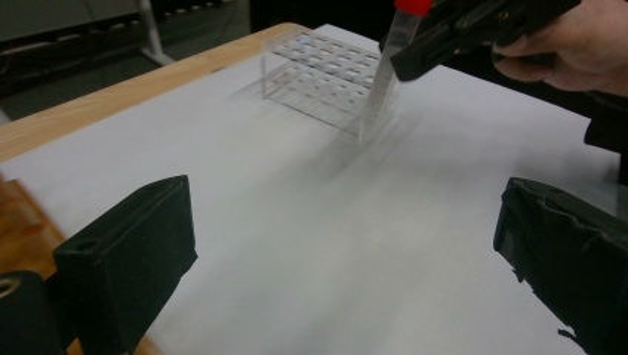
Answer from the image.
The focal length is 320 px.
(1) Which sits closer to the camera, the spot at (273,204) or the tube @ (381,82), in this frame?
Solution: the tube @ (381,82)
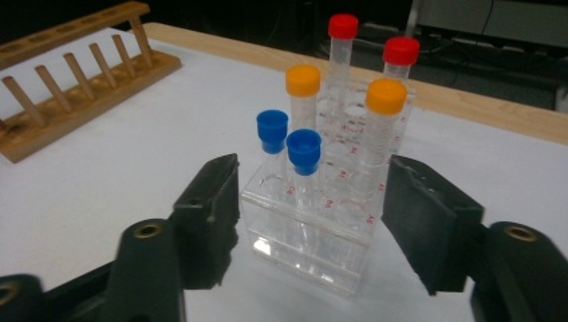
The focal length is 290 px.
(2) Which sits closer to the camera, the spot at (468,262) or the spot at (38,195), in this frame?
Solution: the spot at (468,262)
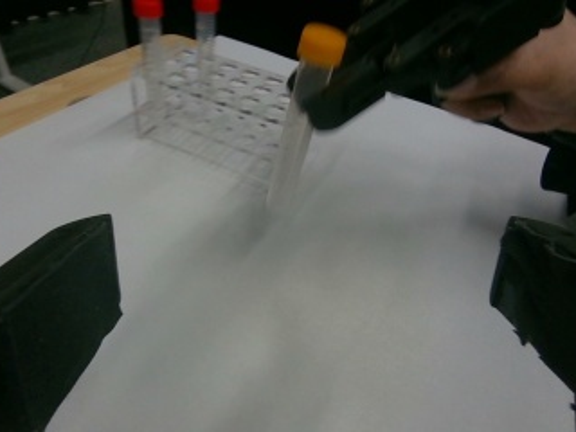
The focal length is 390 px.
(3) Which sits closer to the camera, the spot at (420,256) or the spot at (99,256), in this frame?
Solution: the spot at (99,256)
